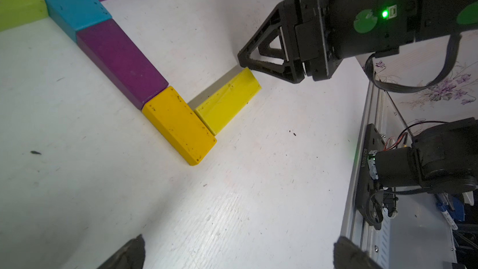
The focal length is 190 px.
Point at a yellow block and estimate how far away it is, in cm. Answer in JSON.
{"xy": [170, 114], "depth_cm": 15.5}
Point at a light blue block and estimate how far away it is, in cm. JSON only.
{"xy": [76, 9], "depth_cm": 13.3}
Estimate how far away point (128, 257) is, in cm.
8.4
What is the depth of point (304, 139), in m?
0.28
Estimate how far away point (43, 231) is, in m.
0.11
